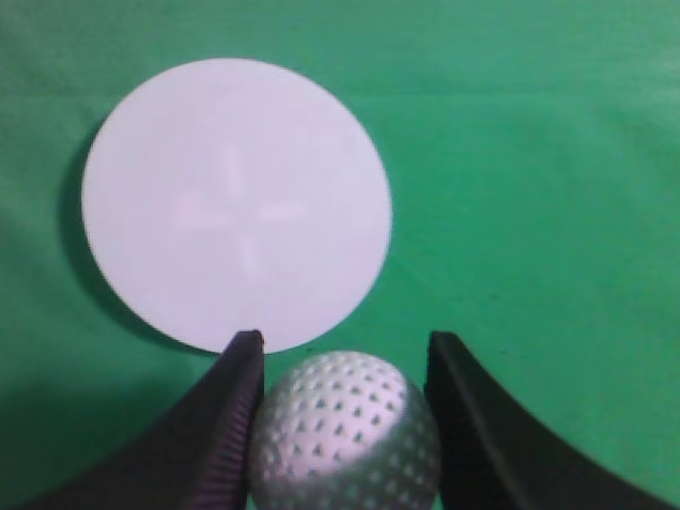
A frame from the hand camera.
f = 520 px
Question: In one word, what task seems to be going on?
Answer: placing

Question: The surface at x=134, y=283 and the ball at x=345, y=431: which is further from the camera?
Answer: The surface at x=134, y=283

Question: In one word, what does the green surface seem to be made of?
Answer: fabric

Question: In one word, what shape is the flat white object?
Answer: circle

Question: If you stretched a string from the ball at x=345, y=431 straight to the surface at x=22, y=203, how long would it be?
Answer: 191mm

